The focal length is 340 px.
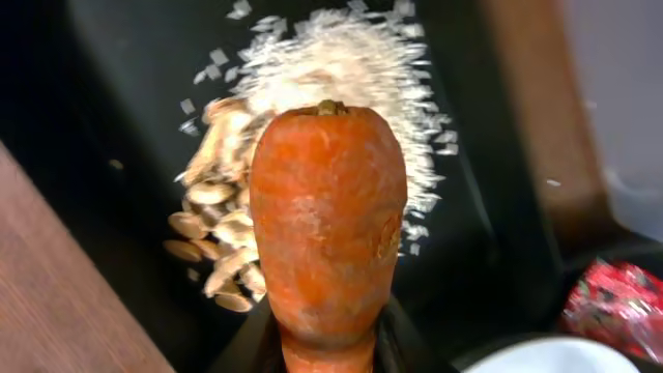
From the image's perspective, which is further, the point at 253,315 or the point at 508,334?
the point at 508,334

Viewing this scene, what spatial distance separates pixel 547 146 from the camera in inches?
7.89

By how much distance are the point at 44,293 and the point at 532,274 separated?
0.26 m

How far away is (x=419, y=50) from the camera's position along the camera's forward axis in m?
0.17

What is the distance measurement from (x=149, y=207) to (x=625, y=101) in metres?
0.28

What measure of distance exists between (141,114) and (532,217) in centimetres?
19.7

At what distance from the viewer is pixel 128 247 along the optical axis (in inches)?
6.03

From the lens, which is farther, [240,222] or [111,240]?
[240,222]

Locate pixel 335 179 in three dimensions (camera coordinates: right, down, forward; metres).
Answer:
(0.000, -0.001, 0.057)

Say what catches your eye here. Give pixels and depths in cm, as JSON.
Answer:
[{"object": "orange carrot", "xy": [326, 217], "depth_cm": 5.8}]

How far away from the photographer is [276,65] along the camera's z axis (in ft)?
0.53

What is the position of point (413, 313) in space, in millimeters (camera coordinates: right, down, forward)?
(50, 77, 205)

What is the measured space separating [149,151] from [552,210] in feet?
0.77

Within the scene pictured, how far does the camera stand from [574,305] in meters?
0.22

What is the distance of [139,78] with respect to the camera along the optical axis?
156mm

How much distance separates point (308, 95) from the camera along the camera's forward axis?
0.539 ft

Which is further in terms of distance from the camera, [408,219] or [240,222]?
[408,219]

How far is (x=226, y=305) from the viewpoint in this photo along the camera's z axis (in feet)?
0.61
